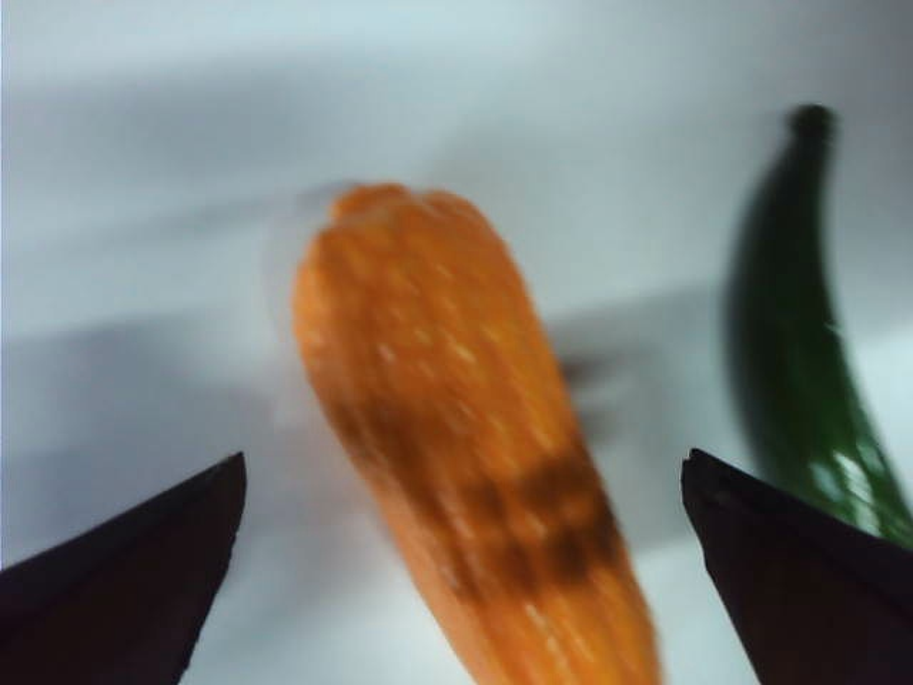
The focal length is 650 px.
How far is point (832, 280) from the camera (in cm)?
19.0
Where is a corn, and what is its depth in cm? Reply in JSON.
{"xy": [457, 471], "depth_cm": 12.4}
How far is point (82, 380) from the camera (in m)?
0.16
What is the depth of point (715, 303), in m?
0.19
